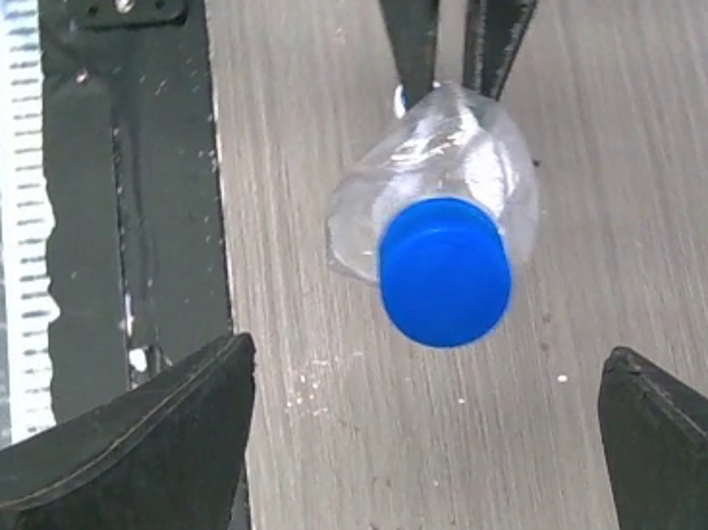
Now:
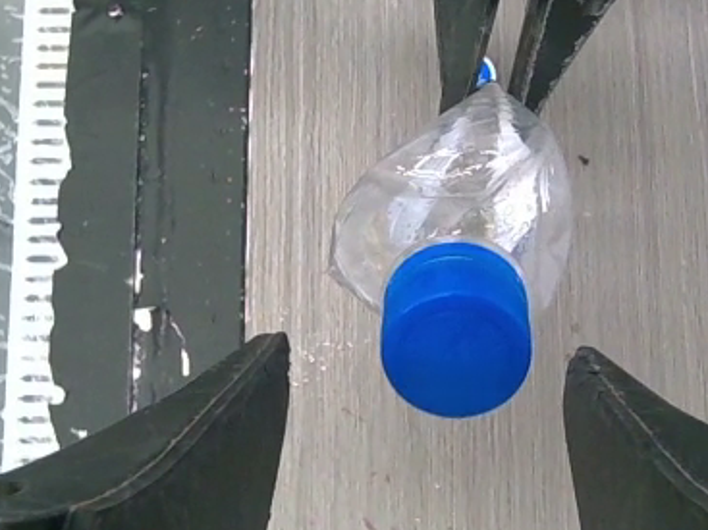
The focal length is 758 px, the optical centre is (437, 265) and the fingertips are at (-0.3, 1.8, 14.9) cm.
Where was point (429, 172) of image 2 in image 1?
[404, 157]
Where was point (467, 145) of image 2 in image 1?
[433, 131]
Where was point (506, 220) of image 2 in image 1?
[475, 176]
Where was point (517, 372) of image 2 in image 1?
[499, 298]
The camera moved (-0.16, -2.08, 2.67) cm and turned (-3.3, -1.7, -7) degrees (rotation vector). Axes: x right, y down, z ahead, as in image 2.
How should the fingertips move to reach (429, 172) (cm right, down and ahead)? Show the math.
Same point in image 1: (404, 157)
Lens distortion: small
With the camera's turn undone = (404, 157) rotated by (3.3, 1.7, 7) degrees = (442, 110)
Disparity in y = 110 − 172 = -62 px
Pixels from centre = 110 − 265 = -155 px
Depth = (focal length × move down − pixels from centre × move ahead) / disparity = (758 × (-2.08) − (-155) × 2.67) / (-62) = (-1576.64 − (-413.85)) / (-62) = -1162.79 / (-62) = 18.8 cm
Right of the camera = (x − centre x) × depth / focal length = (429 − 437) × 18.8 / 758 = -0.2 cm
Down from the camera = (y − centre y) × depth / focal length = (172 − 265) × 18.8 / 758 = -2.3 cm
Offset = (right, down, depth) − fingertips = (-0.2, -2.3, 18.8) − (-0.3, 1.8, 14.9) = (0.1, -4.1, 3.9) cm
Is that point where the fingertips would close? no
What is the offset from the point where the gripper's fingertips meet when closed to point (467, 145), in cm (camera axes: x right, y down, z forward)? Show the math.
Same point in image 1: (433, 131)
Lens distortion: small
With the camera's turn undone = (433, 131) rotated by (3.3, 1.7, 7) degrees = (475, 87)
Disparity in y = 87 − 145 = -58 px
Pixels from centre = 87 − 265 = -178 px
Depth = (focal length × move down − pixels from centre × move ahead) / disparity = (758 × (-2.08) − (-178) × 2.67) / (-58) = (-1576.64 − (-475.26)) / (-58) = -1101.38 / (-58) = 19.0 cm
Right of the camera = (x − centre x) × depth / focal length = (467 − 437) × 19.0 / 758 = 0.8 cm
Down from the camera = (y − centre y) × depth / focal length = (145 − 265) × 19.0 / 758 = -3.0 cm
Offset = (right, down, depth) − fingertips = (0.8, -3.0, 19.0) − (-0.3, 1.8, 14.9) = (1.1, -4.8, 4.1) cm
Is that point where the fingertips would close? no
